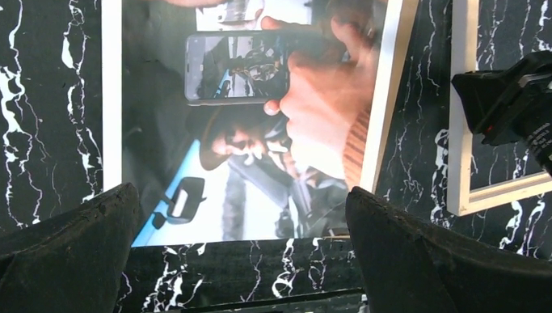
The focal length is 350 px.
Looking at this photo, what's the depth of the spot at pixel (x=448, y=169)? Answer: 0.463m
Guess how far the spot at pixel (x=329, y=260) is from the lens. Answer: 0.450m
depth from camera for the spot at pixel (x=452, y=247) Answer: 0.084m
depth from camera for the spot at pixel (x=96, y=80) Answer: 0.308m
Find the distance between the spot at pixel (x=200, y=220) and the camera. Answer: 0.374m
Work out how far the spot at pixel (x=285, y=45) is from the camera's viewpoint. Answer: 0.352m
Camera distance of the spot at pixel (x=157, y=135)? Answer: 0.335m
